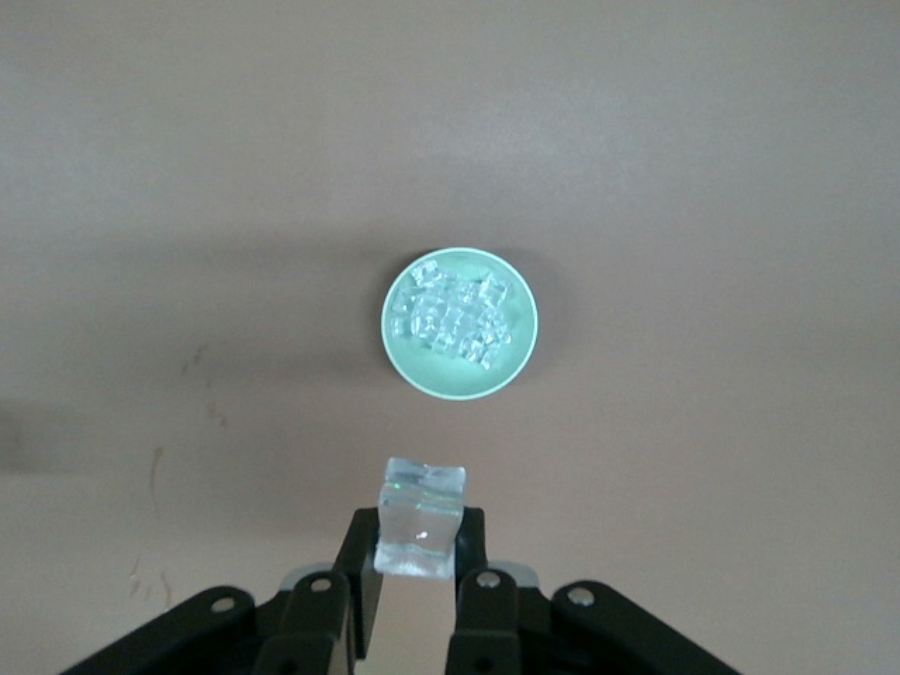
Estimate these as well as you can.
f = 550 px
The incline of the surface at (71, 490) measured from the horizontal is 0 deg.
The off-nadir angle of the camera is 15 deg.
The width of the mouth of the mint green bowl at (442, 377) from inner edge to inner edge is 12.9 cm.
